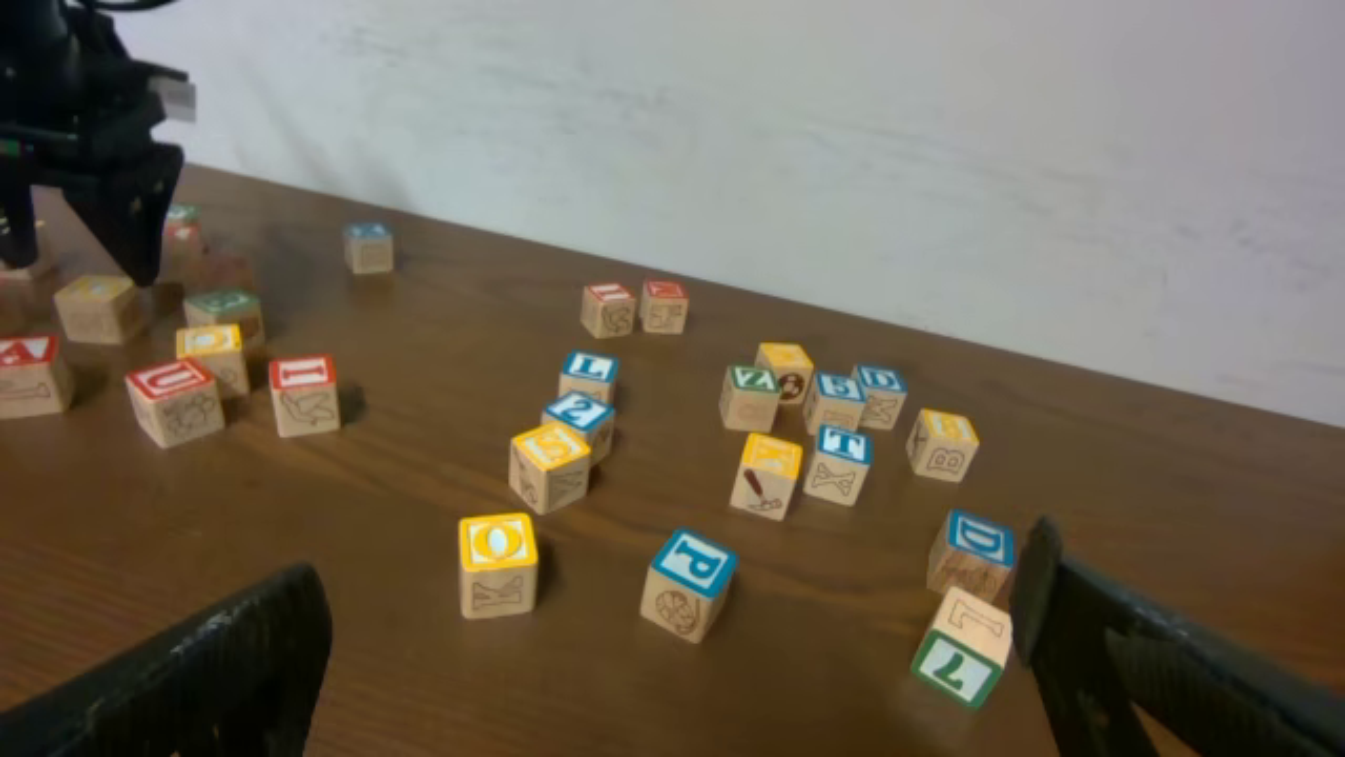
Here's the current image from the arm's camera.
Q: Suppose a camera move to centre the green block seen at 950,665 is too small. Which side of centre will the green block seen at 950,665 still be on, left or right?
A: Right.
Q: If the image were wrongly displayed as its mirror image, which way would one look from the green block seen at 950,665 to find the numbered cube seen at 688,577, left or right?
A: Right.
